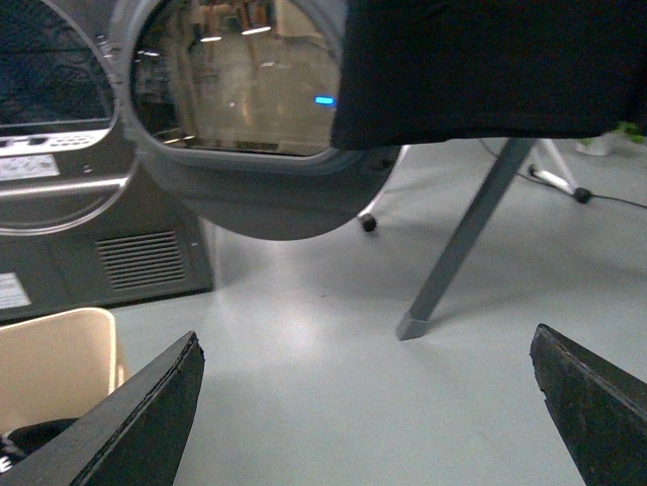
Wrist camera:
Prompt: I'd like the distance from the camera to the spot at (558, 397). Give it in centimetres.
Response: Somewhere near 8.8 cm.

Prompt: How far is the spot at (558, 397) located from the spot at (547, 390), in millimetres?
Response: That's roughly 4 mm.

